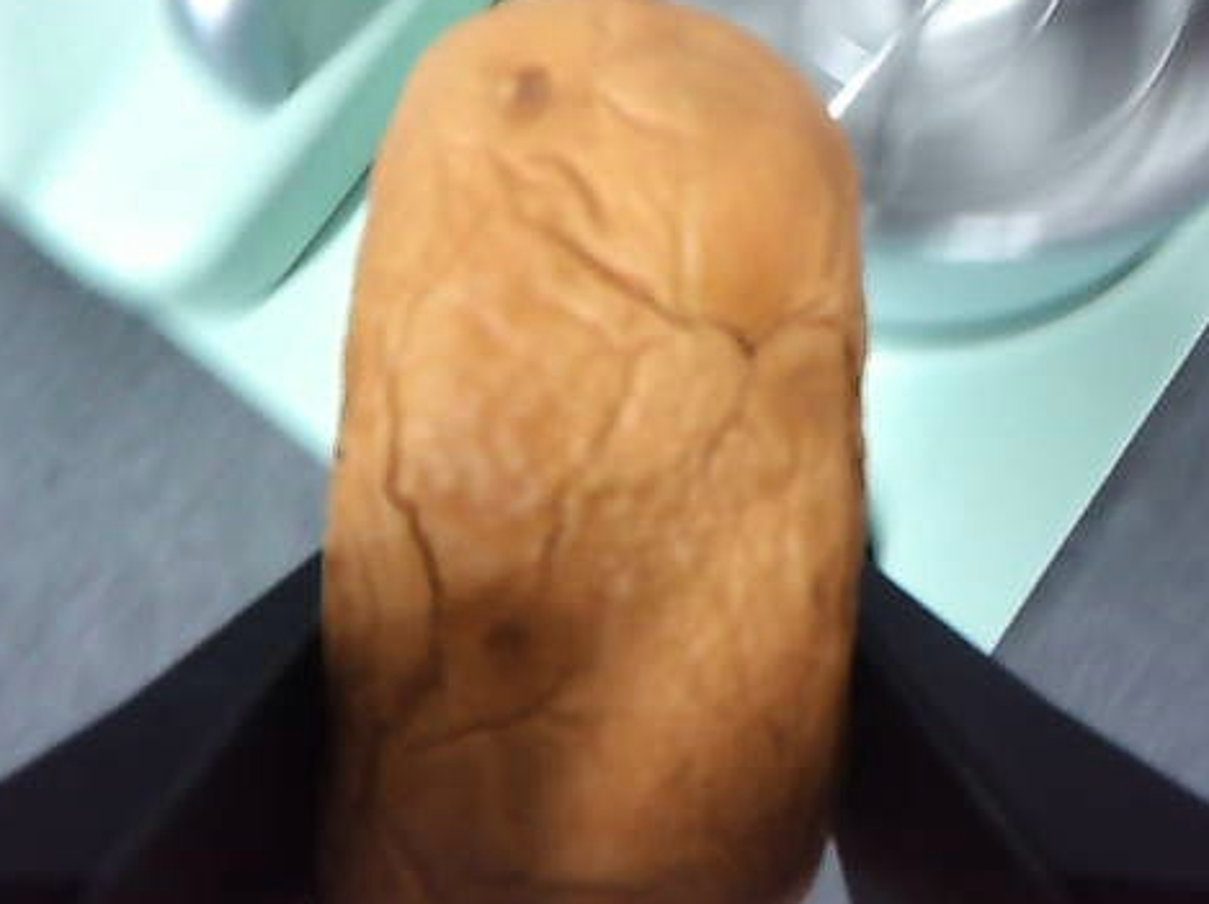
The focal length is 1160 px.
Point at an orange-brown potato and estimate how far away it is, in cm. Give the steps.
Pixel: (599, 513)
Endpoints: (340, 448), (858, 457)
Size in the image = √((858 - 340)² + (457 - 448)²) = 518 px
Real size ≈ 4.1 cm
Distance = focal length · real size / size in the image = 1160 · 4.1 / 518 = 9.2 cm
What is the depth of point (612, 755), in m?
0.081
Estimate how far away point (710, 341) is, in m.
0.088
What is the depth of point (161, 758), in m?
0.078
